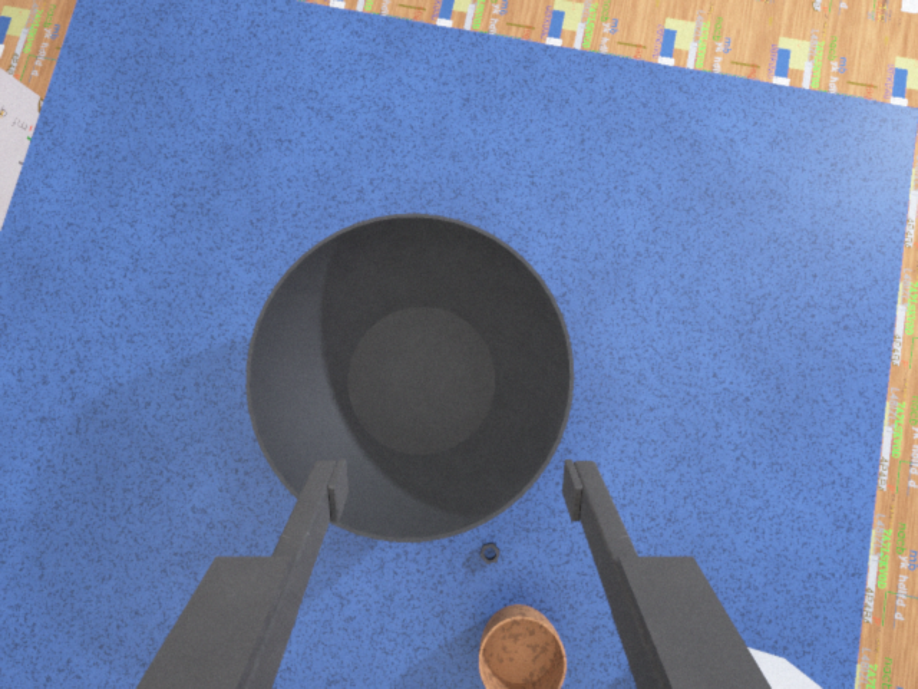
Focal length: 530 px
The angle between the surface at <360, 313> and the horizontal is 48°.
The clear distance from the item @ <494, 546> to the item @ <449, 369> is 4.1 cm.
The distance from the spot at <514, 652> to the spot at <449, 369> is 15.1 cm.
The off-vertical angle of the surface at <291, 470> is 11°.
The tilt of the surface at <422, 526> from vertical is 14°.
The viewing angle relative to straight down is 8°.
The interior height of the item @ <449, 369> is 5.7 cm.
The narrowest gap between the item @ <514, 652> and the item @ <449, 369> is 6.1 cm.
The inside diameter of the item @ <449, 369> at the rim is 14.3 cm.
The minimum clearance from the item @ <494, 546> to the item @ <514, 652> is 2.3 cm.
